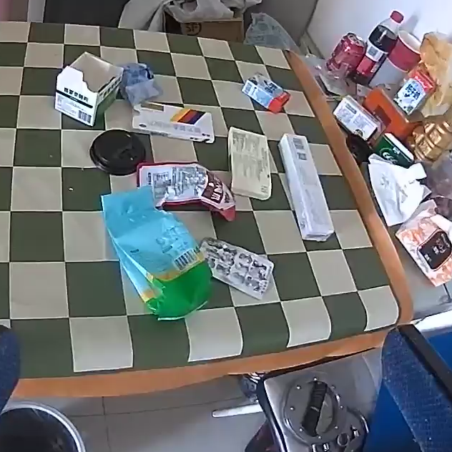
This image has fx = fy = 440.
Would the turquoise-and-green snack bag seen at (157, 262) make it through a 200 mm-wide passage?
1) Yes
2) No
1
I want to know how far the black cup lid seen at (116, 149) is from the green-and-cream checkered tablecloth seen at (25, 229).
1) 203 mm
2) 531 mm
3) 329 mm
1
Distance from camera: which is greater, the turquoise-and-green snack bag seen at (157, 262) or the red wrapper seen at (197, 190)?
1) the red wrapper
2) the turquoise-and-green snack bag
1
What distance separates the green-and-cream checkered tablecloth seen at (25, 229) from the camera?
1) 571 mm
2) 157 mm
3) 299 mm
1
